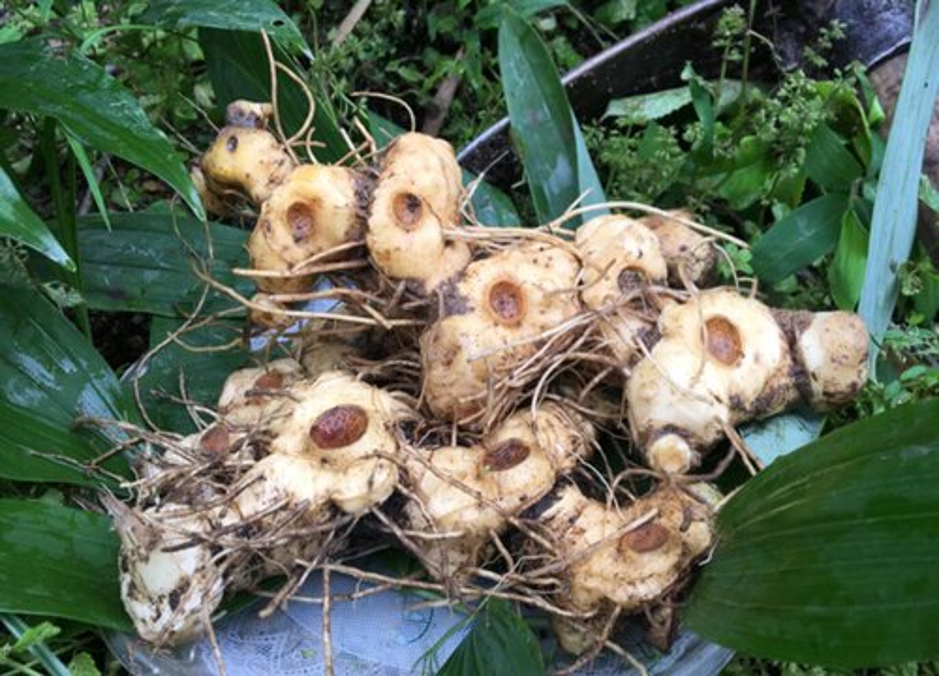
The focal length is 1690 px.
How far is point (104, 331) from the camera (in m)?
0.95
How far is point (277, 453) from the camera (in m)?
0.72
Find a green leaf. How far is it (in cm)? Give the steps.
Location: (543, 124)
Endpoints: (507, 10), (575, 224)
Size in pixels = √((575 - 507)² + (224 - 10)²) = 225 px
Real size ≈ 11.5 cm
Depth = focal length × real size / size in pixels = 1690 × 11.5 / 225 = 86.4 cm
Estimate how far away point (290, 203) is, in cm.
74.4
